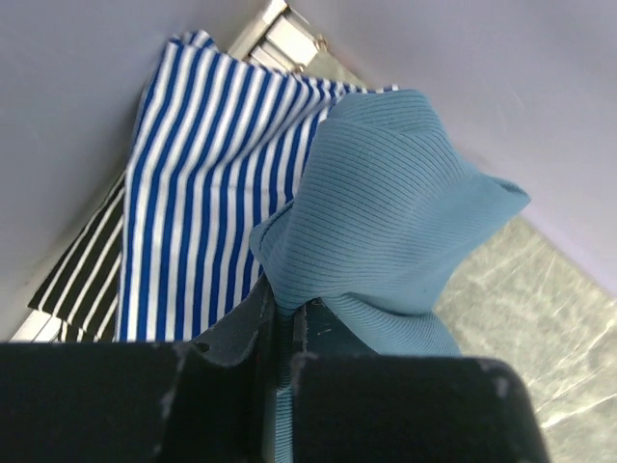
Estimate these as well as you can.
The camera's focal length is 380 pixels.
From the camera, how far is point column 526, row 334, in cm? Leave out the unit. 31
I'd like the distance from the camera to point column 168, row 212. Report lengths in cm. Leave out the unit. 21
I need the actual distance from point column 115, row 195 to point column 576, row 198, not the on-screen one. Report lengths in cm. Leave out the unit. 30
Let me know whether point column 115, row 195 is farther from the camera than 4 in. yes
